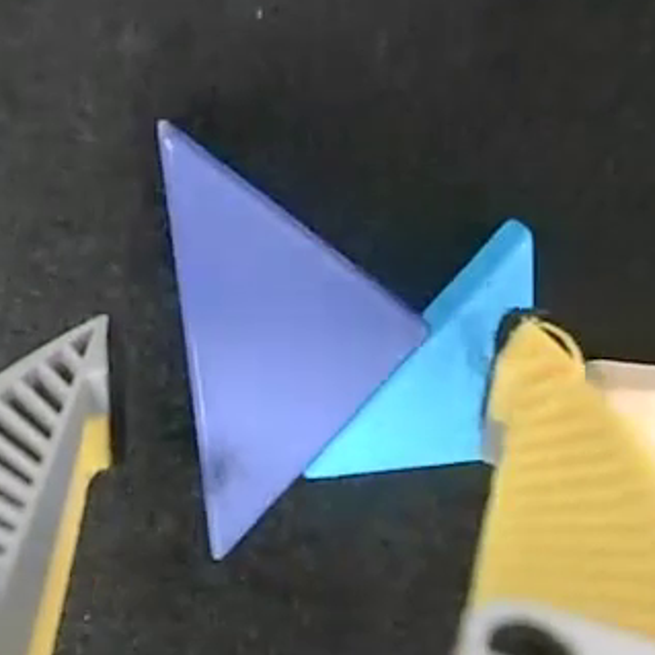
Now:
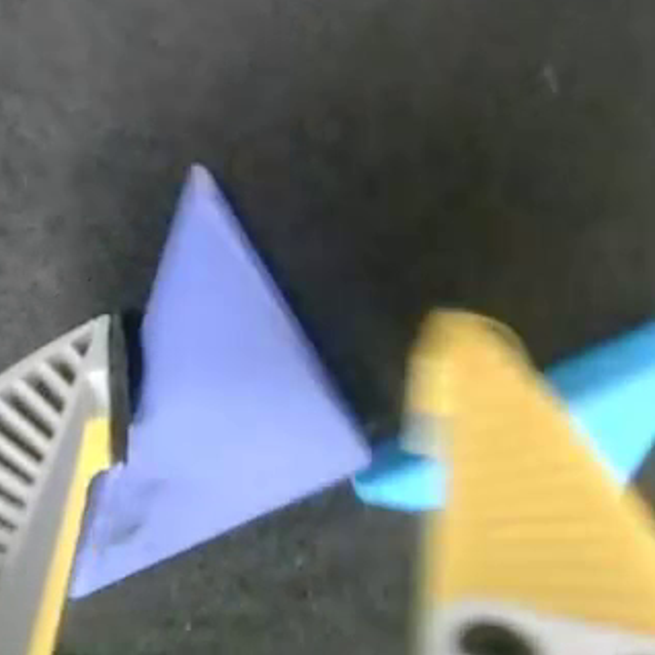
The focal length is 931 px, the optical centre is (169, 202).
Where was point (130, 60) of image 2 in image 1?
out of view
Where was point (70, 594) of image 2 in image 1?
out of view
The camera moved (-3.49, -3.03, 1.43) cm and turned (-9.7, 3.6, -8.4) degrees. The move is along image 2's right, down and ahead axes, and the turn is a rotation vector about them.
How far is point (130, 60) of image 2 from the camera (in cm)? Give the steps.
Match in image 1: out of view, so can't triangulate
Estimated depth ≈ 10.2 cm
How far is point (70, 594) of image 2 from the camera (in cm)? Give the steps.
Match in image 1: out of view, so can't triangulate
Estimated depth ≈ 13.7 cm
